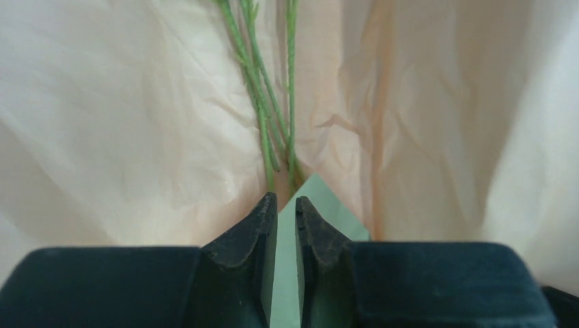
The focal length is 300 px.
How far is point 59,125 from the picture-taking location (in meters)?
0.197

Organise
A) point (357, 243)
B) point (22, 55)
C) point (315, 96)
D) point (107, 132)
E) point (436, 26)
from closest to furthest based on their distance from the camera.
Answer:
1. point (357, 243)
2. point (22, 55)
3. point (107, 132)
4. point (436, 26)
5. point (315, 96)

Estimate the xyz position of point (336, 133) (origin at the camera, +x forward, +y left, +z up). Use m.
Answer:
(0.325, -0.052, 0.036)

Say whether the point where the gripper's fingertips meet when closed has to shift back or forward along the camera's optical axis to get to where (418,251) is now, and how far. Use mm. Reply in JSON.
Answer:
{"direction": "back", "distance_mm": 116}

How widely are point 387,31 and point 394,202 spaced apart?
172 mm

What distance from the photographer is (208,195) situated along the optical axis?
10.59 inches

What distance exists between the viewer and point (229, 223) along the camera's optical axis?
28.1 centimetres

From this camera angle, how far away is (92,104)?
0.210 metres

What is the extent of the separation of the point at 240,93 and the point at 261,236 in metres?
0.206

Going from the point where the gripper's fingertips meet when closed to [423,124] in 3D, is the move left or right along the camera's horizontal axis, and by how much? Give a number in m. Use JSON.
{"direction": "right", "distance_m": 0.124}

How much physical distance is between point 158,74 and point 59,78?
0.068 meters

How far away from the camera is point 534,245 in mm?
252

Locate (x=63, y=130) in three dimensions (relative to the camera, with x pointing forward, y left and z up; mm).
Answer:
(199, 154, 24)

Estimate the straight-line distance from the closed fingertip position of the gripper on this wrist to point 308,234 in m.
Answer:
0.058

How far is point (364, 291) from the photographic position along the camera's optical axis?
32 mm

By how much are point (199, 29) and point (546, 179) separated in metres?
0.303

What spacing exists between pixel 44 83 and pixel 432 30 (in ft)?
0.963

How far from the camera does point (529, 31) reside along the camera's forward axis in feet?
0.657

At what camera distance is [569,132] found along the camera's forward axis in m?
0.206

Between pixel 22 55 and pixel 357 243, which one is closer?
pixel 357 243

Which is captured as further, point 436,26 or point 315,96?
point 315,96

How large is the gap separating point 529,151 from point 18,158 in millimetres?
355

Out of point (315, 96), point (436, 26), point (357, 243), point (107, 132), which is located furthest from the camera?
point (315, 96)

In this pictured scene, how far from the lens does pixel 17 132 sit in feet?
0.598

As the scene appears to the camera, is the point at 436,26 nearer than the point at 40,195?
No

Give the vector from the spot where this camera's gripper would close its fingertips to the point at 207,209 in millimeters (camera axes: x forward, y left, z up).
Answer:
(121, 72, -22)

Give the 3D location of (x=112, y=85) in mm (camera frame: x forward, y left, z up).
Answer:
(219, 133, 61)
